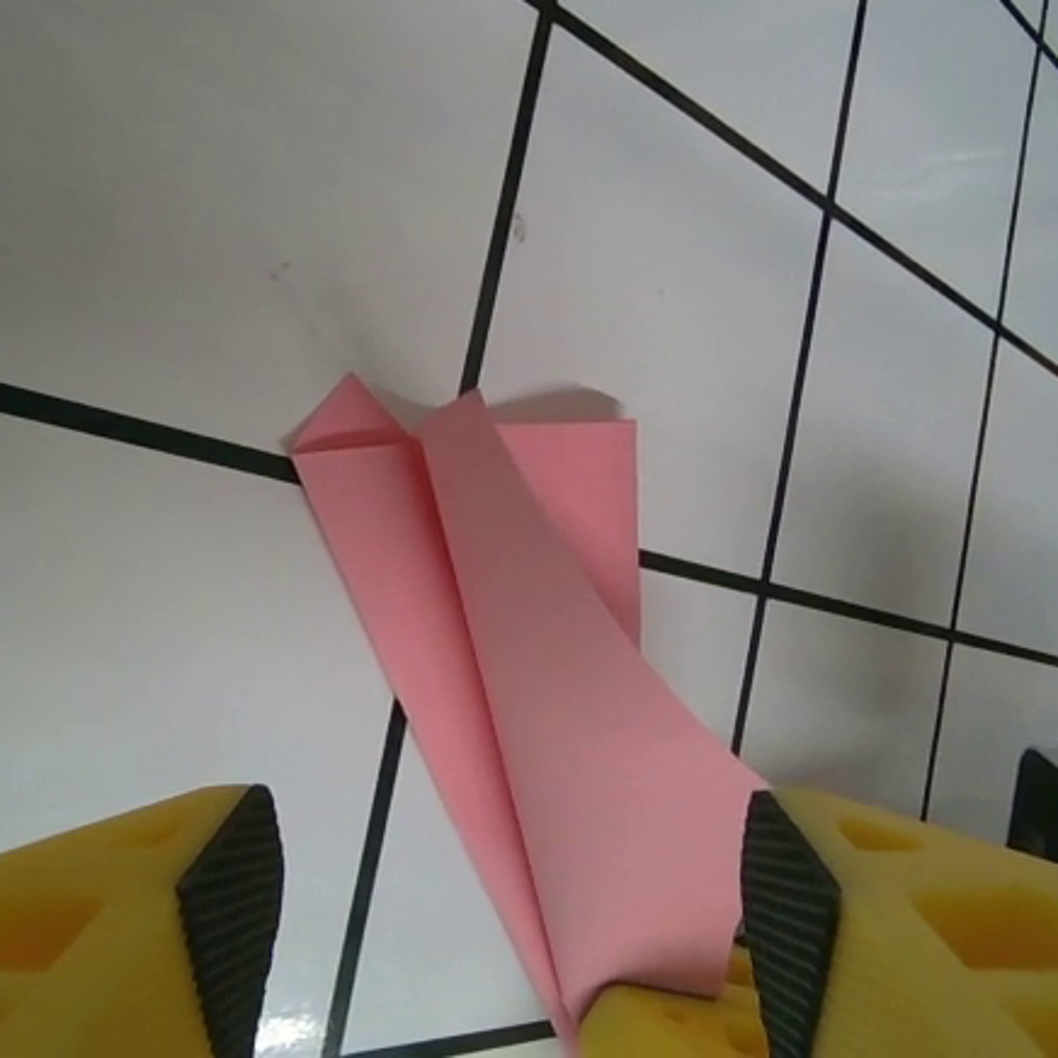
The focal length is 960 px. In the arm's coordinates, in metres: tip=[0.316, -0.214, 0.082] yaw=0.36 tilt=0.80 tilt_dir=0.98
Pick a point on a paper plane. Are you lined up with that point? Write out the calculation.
Paper plane: pixel (501, 619)
Spot straight below the gripper: (206, 687)
Error right in the picture ≈ 0.052 m
Error up in the picture ≈ 0.007 m
Picture right, in the arm's axes = (cos(yaw), sin(yaw)) = (cos(0.36), sin(0.36)) = (0.936, 0.352)
Picture up, in the arm's axes = (-sin(yaw), cos(yaw)) = (-0.352, 0.936)
Move = error right × picture right + error up × picture up = 0.052 × (0.936, 0.352) + 0.007 × (-0.352, 0.936) = (0.046, 0.025) m
Goal = tip + move = (0.316, -0.214) + (0.046, 0.025) = (0.362, -0.189) m
Length of the move = √(0.046² + 0.025²) = 0.052 m
Lined up (within 0.02 m)? 0.052 ≥ 0.02, so no
